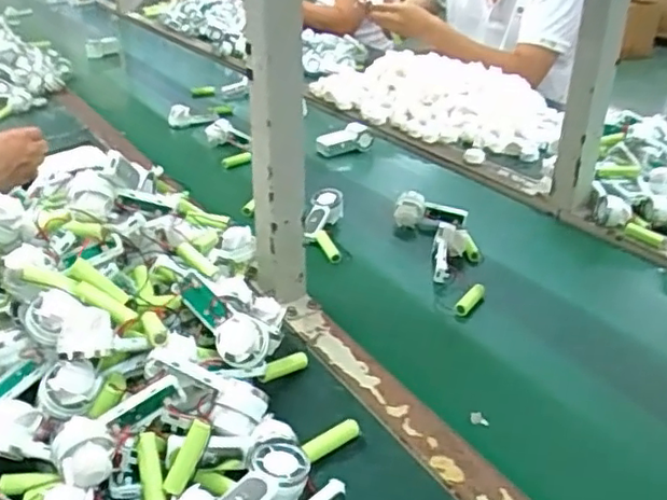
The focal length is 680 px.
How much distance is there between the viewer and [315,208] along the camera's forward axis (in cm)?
91.3

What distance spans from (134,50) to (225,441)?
241.6 centimetres

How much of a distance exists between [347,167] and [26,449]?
81.2 centimetres

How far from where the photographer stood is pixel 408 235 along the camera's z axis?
0.916m

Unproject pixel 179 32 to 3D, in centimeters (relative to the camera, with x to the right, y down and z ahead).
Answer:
(-54.1, -76.2, 239.4)

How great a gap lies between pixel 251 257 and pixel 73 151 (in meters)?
0.603

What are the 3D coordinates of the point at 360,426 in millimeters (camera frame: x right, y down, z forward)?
(22, 141, 546)

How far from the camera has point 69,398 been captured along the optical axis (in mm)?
483

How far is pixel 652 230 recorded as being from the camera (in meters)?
0.844

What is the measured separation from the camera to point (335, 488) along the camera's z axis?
46.7cm

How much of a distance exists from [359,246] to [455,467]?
42.8 centimetres

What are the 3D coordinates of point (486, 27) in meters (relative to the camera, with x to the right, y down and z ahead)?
(0.363, -0.528, 1.618)

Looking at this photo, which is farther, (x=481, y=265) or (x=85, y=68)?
(x=85, y=68)

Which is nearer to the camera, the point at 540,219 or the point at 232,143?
the point at 540,219

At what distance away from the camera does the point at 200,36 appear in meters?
2.282

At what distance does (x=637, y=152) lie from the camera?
934 millimetres

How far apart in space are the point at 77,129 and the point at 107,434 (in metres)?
0.978

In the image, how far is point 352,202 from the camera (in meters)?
1.039

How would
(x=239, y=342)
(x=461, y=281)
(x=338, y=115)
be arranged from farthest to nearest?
1. (x=338, y=115)
2. (x=461, y=281)
3. (x=239, y=342)

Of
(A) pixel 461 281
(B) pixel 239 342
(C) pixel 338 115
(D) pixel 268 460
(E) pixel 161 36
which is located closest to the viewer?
(D) pixel 268 460

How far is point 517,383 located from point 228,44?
5.398 ft

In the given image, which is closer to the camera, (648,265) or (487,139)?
(648,265)

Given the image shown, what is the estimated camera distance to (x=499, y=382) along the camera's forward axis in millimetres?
666
